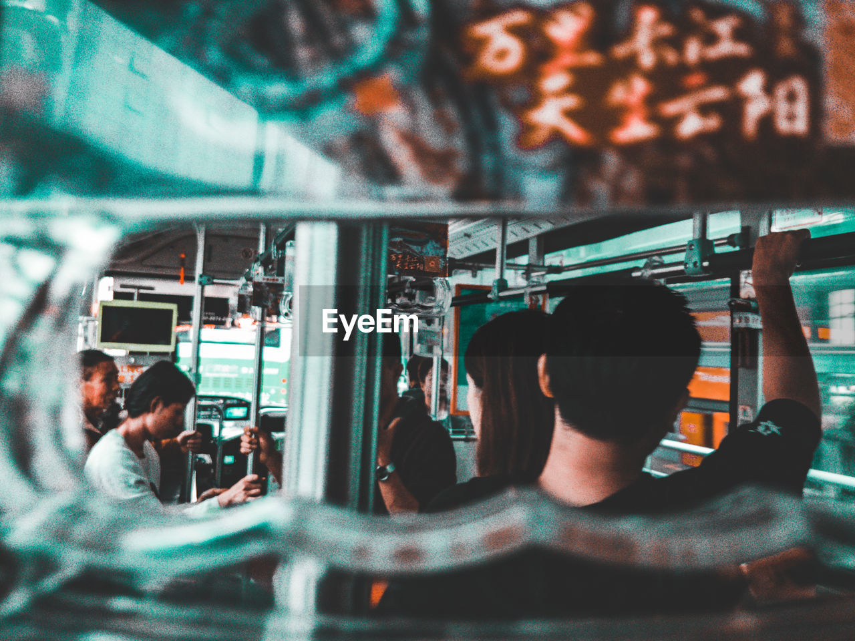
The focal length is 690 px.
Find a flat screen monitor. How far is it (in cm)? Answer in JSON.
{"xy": [137, 326], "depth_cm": 393.4}
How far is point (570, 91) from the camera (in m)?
0.862
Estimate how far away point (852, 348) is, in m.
2.761
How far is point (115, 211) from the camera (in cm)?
87.6
